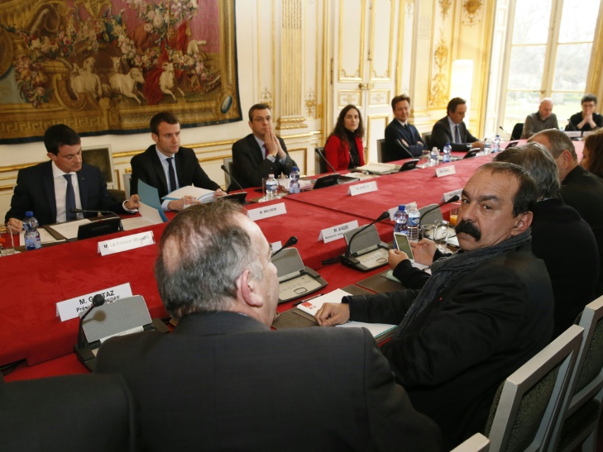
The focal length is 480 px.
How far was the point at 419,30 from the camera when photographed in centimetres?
736

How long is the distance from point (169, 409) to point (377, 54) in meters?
6.78

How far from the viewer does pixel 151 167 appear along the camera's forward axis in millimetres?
3279

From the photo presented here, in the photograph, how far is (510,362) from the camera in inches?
47.2

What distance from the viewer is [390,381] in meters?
0.81

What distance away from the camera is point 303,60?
5.93 metres

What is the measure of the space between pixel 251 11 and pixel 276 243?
168 inches

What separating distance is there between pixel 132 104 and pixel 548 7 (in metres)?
6.70

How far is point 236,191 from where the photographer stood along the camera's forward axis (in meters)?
3.54

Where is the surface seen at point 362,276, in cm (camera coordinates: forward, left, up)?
(191, -25, -20)

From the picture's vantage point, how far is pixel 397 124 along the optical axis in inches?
200

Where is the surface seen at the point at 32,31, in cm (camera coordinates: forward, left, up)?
(396, 223, 161)

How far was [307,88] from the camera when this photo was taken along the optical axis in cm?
612

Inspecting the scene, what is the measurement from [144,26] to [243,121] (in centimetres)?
148

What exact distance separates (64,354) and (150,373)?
80 centimetres

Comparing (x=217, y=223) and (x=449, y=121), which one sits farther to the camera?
(x=449, y=121)

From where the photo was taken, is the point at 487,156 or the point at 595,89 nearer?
the point at 487,156

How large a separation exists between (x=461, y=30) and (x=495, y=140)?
3.60m

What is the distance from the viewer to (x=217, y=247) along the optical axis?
33.8 inches

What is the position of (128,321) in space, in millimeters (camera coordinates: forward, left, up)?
(1372, 498, -276)

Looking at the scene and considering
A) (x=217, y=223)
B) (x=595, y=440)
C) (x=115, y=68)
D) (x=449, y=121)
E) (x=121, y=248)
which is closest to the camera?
(x=217, y=223)

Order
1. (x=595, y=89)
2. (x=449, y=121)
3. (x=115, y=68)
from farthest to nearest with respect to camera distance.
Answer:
1. (x=595, y=89)
2. (x=449, y=121)
3. (x=115, y=68)

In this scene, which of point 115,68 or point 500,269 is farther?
point 115,68
